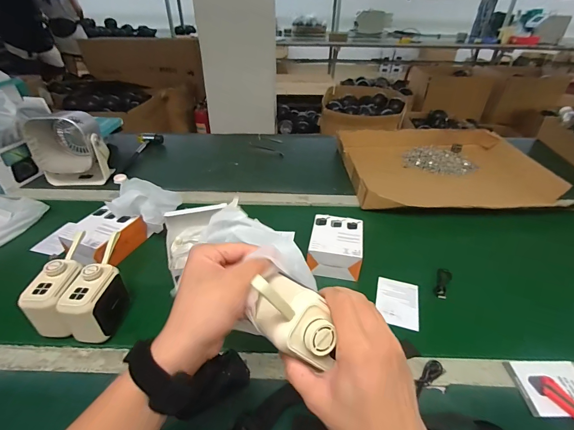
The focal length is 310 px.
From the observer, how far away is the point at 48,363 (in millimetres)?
443

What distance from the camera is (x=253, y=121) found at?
2.540 meters

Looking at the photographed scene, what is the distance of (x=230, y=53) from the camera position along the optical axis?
2339mm

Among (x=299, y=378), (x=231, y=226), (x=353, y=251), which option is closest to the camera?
(x=299, y=378)

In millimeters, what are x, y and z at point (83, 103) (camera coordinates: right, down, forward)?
(-1306, -714, 1981)

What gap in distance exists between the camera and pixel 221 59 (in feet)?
7.659

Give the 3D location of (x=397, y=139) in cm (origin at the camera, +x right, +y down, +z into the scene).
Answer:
(38.3, -26.2, 107.2)

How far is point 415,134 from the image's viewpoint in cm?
107.1

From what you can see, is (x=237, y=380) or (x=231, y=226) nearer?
(x=231, y=226)

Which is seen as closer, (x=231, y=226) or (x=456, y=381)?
(x=231, y=226)

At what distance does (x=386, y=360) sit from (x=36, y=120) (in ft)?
3.104

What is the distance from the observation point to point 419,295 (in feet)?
1.836

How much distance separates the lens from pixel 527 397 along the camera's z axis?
16.26 inches

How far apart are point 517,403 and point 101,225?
0.748m

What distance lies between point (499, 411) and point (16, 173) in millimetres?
1143

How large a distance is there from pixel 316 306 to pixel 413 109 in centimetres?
271.4

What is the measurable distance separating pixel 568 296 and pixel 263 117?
2312 mm

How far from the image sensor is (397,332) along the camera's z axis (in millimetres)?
498

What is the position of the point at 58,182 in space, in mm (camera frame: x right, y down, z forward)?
(-628, -88, 847)

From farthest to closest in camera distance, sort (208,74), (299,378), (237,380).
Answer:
1. (208,74)
2. (237,380)
3. (299,378)

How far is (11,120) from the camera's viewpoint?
2.501 feet

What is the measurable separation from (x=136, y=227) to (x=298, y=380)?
510 mm

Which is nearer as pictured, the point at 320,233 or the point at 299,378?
the point at 299,378
